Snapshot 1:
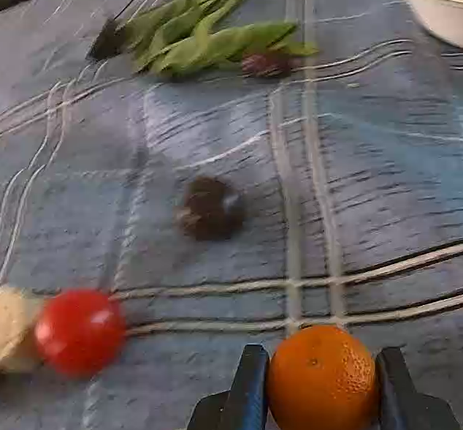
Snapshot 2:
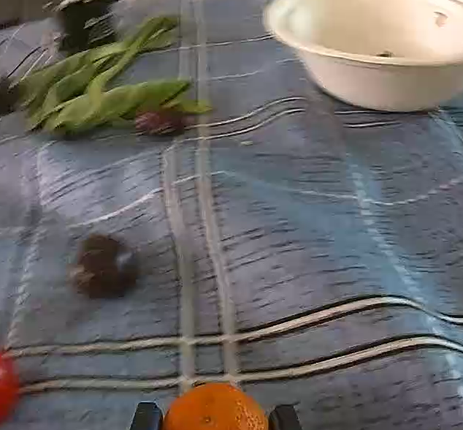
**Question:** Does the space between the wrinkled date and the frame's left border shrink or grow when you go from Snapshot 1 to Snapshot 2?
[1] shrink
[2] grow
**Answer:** 1

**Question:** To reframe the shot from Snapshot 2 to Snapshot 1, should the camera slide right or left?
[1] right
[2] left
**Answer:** 2

